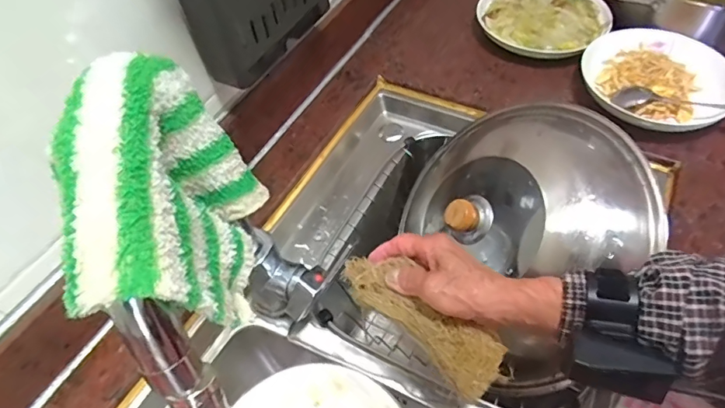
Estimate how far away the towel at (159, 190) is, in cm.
24.0
